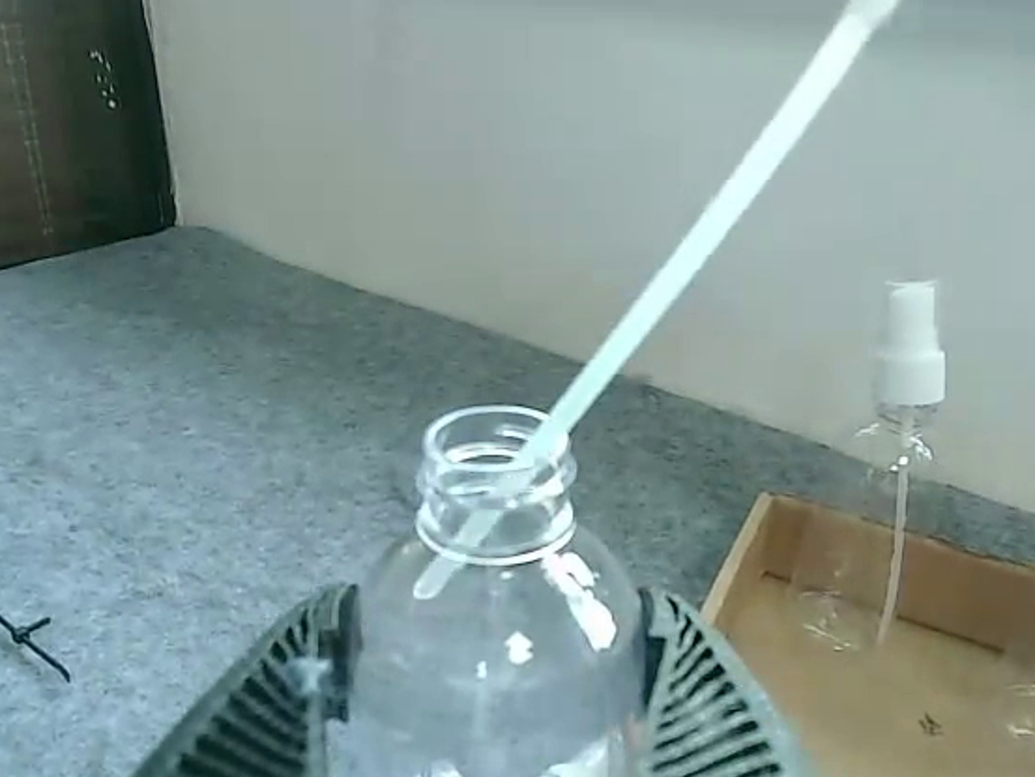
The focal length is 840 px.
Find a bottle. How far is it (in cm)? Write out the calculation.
Location: (496, 684)
Edges: (358, 652), (642, 652)
Span in the image = 642 - 358 = 284 px
Actual span ≈ 3.8 cm
Depth = focal length · actual span / span in the image = 840 · 3.8 / 284 = 11.2 cm
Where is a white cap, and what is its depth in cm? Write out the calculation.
Location: (908, 356)
Edges: (909, 283), (909, 405)
Span in the image = 405 - 283 = 122 px
Actual span ≈ 4.1 cm
Depth = focal length · actual span / span in the image = 840 · 4.1 / 122 = 28.2 cm
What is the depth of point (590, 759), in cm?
11.5
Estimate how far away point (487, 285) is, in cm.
58.3
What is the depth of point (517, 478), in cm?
10.0
